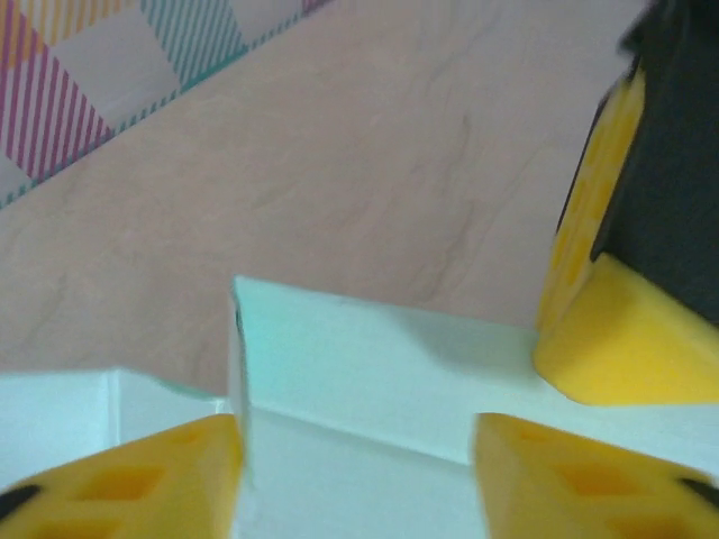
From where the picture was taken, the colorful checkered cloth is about 40.0 centimetres away.
